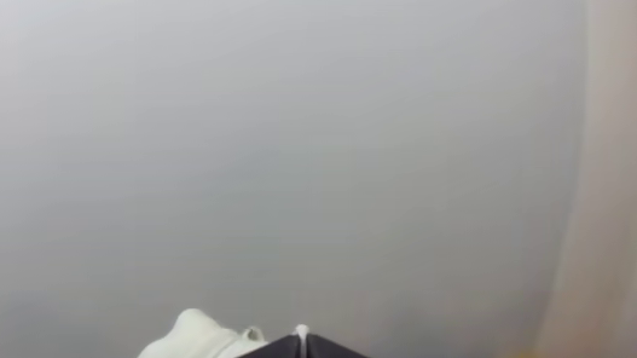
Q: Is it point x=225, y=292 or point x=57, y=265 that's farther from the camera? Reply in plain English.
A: Point x=225, y=292 is deeper.
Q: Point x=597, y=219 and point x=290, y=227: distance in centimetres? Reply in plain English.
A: Straight line: 114.3 centimeters.
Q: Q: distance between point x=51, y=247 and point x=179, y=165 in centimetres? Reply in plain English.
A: ~21.9 centimeters
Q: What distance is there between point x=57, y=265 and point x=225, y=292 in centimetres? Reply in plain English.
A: 26.4 centimeters
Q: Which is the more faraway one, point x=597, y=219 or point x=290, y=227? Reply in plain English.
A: That would be point x=597, y=219.
